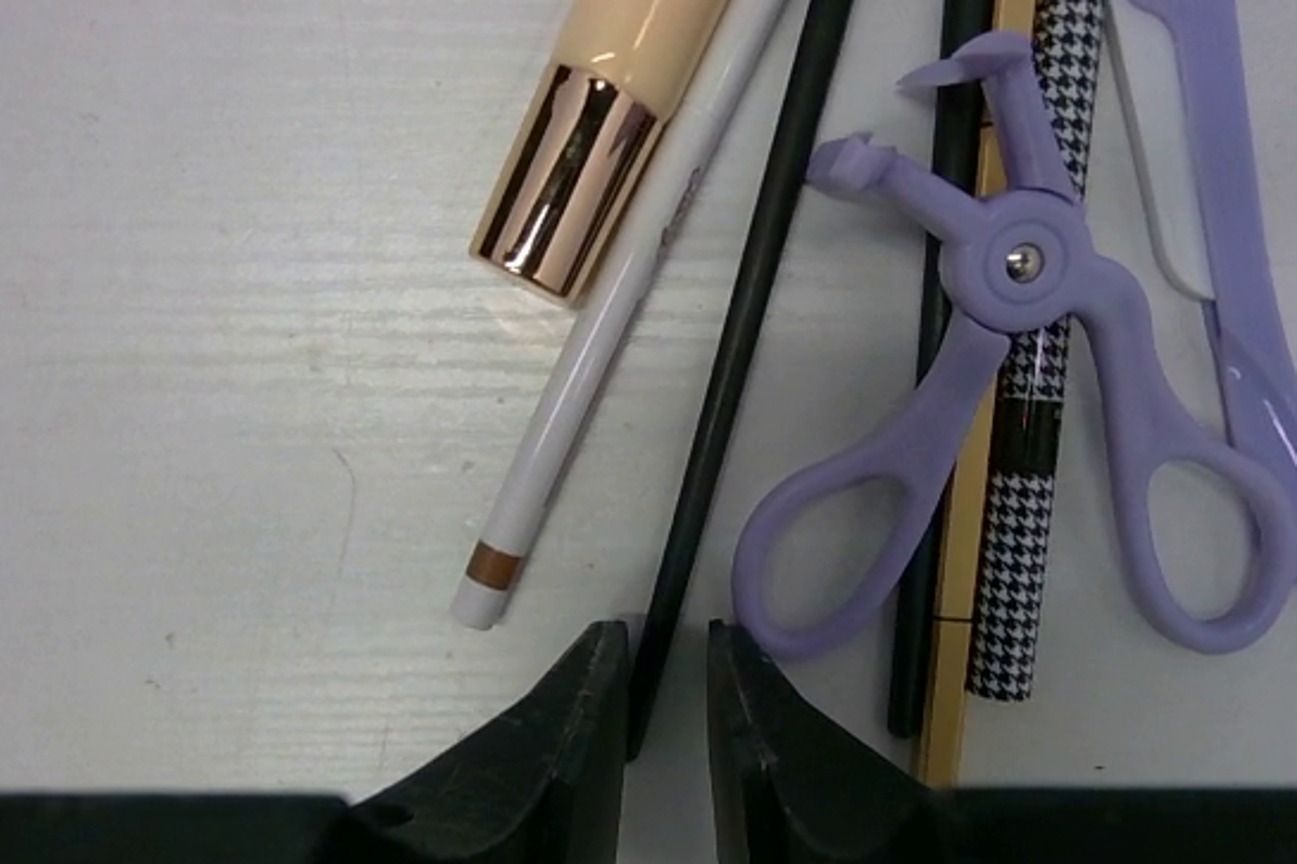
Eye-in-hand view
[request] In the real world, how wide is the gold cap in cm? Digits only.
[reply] 1.7
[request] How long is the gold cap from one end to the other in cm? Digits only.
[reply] 2.9
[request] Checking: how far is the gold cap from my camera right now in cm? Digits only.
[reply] 12.8
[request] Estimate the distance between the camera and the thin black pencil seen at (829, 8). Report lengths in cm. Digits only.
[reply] 13.5
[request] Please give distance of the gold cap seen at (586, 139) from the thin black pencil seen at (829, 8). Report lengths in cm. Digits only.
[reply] 4.1
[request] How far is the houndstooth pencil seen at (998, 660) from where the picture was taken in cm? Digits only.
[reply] 14.1
